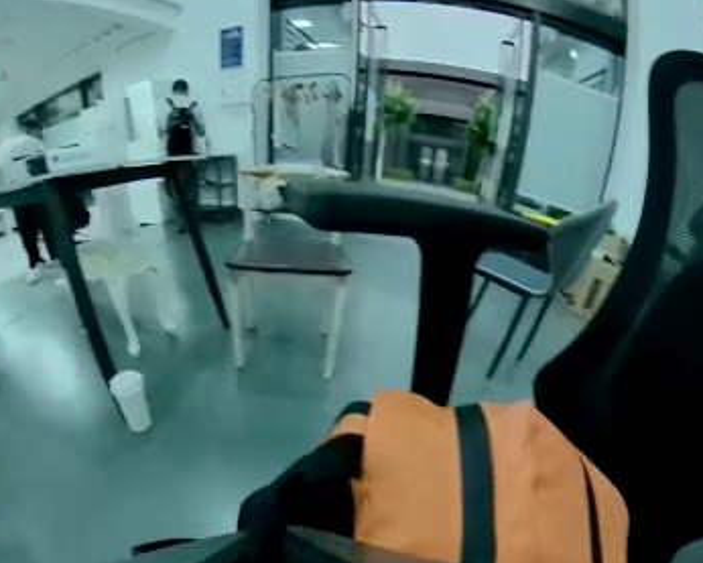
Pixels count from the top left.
[request] Which is closer to where the photo was taken from, the black table at x=90, y=181 or pixel x=210, y=316?
[reply] The black table at x=90, y=181
[request] Which is closer to where the photo was taken from, pixel x=391, y=277 or pixel x=157, y=139?
[reply] Pixel x=391, y=277
[request] Which is closer to where the photo was taken from, pixel x=358, y=228 or pixel x=228, y=88?
[reply] Pixel x=358, y=228
[request] Which is closer to where the photo was taken from, pixel x=147, y=476 or pixel x=141, y=139?
[reply] Pixel x=147, y=476
